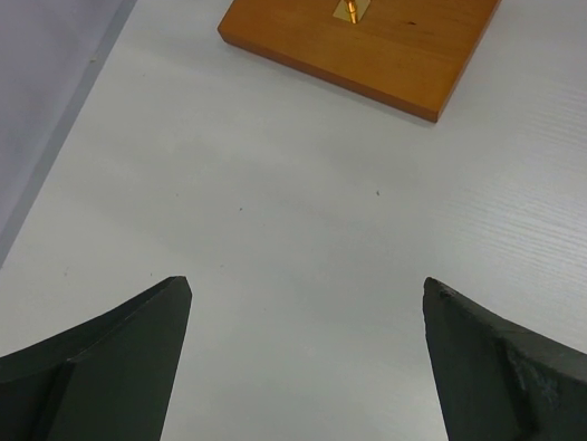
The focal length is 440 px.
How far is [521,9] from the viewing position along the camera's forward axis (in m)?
0.351

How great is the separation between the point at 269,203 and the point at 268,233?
0.026 m

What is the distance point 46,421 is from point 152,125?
0.375 meters

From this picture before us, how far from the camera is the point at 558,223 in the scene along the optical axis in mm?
306

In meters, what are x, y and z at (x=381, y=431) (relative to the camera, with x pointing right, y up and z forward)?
(0.062, -0.150, 0.302)

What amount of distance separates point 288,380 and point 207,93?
262 mm

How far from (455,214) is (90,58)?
0.393 metres

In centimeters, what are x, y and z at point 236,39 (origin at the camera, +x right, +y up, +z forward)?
(-5.1, 16.1, 39.5)

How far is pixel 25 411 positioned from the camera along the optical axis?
0.211 ft

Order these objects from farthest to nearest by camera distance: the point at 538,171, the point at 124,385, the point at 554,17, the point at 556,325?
1. the point at 554,17
2. the point at 538,171
3. the point at 556,325
4. the point at 124,385

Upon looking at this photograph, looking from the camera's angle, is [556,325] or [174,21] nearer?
[556,325]

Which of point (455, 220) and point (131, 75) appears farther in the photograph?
point (131, 75)

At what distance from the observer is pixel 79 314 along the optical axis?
0.384 meters

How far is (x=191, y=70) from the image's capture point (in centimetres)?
41.6

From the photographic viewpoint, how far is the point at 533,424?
0.073m

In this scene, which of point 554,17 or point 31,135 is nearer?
point 554,17

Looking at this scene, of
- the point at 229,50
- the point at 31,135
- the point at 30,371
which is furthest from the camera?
the point at 31,135

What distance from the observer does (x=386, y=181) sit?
1.130ft

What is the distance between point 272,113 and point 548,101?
21.8 cm

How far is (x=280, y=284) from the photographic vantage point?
0.346m

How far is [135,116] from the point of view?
41.9 cm

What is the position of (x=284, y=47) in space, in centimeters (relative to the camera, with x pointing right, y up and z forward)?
(-0.8, 14.6, 37.4)

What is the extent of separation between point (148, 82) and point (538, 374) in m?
0.428
